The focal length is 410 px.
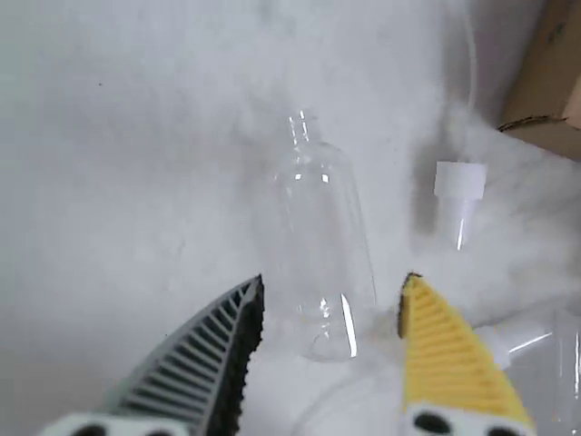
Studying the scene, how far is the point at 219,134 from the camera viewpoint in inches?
8.08

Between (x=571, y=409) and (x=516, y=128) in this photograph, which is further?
(x=571, y=409)

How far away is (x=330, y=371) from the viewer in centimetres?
22.2

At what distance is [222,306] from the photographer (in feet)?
0.371

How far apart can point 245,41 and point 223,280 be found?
0.394ft

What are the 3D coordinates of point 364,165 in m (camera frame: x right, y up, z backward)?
(0.037, 0.027, -0.208)

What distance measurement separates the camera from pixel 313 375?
22.2 cm

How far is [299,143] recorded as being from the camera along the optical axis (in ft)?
0.677

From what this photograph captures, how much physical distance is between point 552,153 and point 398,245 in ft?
0.294

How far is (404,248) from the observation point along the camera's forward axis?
214 millimetres

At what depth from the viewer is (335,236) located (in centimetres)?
21.2

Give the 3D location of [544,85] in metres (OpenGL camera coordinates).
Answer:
(0.103, 0.054, -0.167)

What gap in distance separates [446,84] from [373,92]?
0.036 meters

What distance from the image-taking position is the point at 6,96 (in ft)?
0.665

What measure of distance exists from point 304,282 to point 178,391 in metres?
0.135
